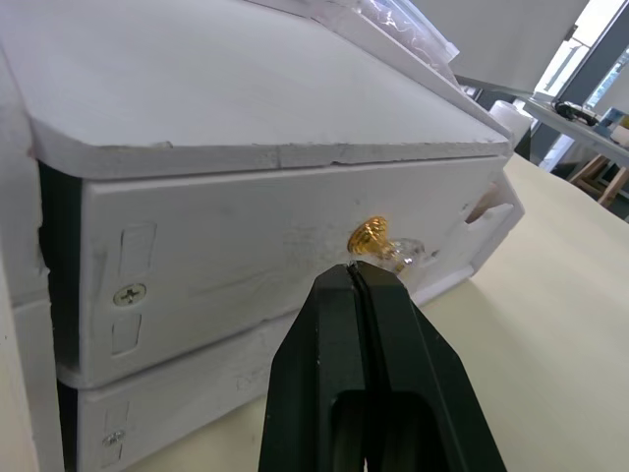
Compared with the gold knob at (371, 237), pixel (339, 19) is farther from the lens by 0.089 meters.
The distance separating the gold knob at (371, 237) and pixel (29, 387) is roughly 0.083 meters.
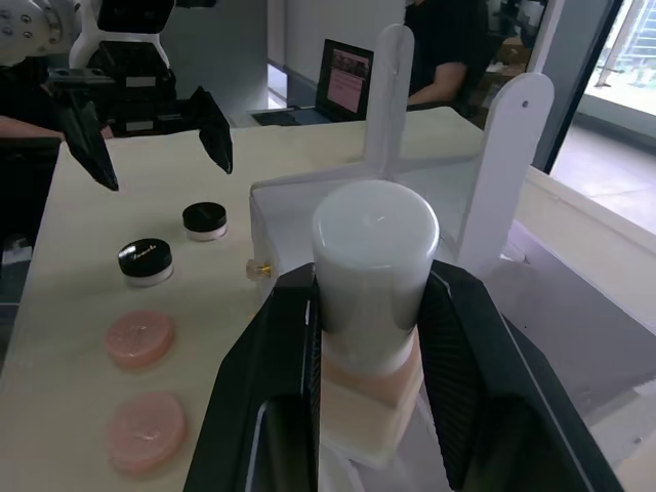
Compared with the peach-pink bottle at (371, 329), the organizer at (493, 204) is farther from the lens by 0.167 meters.
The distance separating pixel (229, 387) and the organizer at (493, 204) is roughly 0.231 meters.
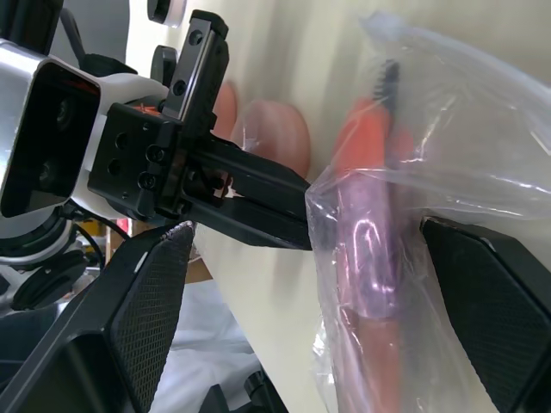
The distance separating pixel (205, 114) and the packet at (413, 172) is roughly 0.082 meters.
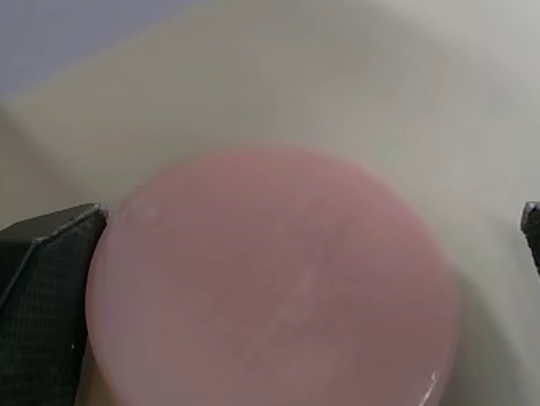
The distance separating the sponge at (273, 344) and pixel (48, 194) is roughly 0.047 meters.
